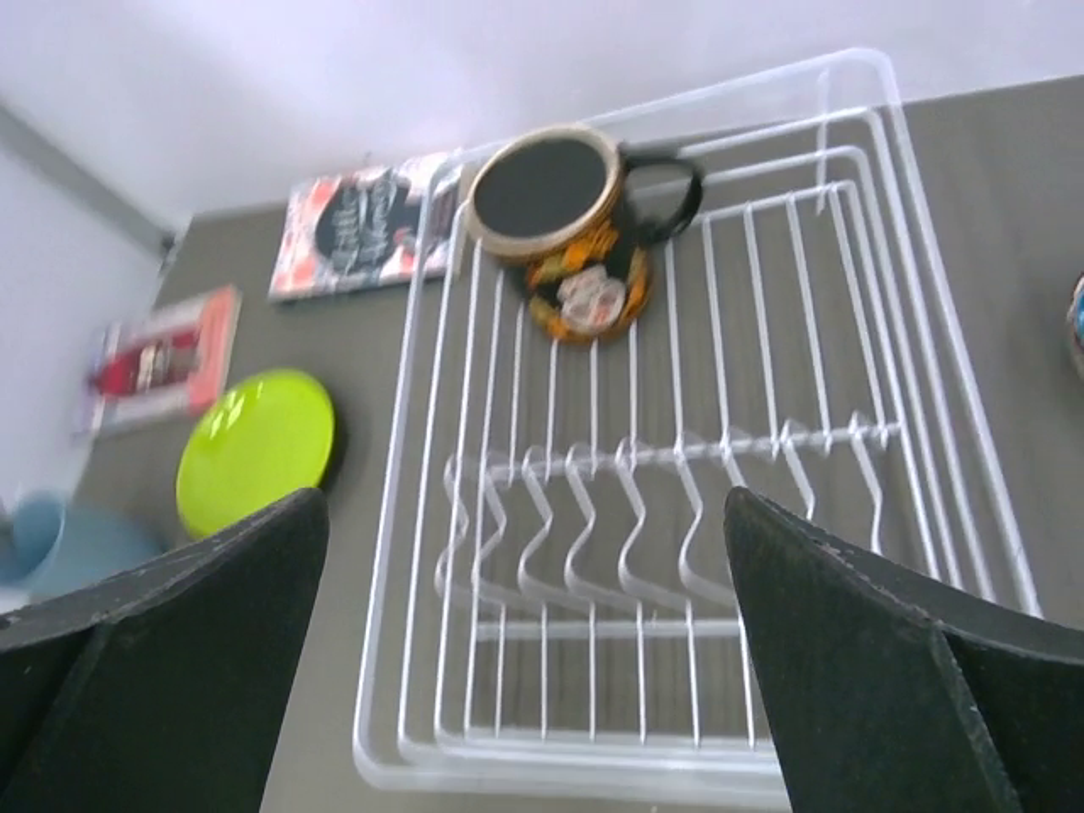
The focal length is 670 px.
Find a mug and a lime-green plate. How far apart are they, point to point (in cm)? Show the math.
Mug: pixel (551, 212), depth ≈ 40.7 cm
Lime-green plate: pixel (258, 447), depth ≈ 56.6 cm
Difference across the image ≈ 29.2 cm
Depth difference = 56.6 - 40.7 = 15.9 cm
Distance = √(difference across the image² + depth difference²) = √(29.2² + 15.9²) = 33.2 cm
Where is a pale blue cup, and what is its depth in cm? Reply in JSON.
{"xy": [70, 546], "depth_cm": 49.2}
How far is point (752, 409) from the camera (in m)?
0.44
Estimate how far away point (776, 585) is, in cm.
11.8
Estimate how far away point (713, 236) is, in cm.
51.1
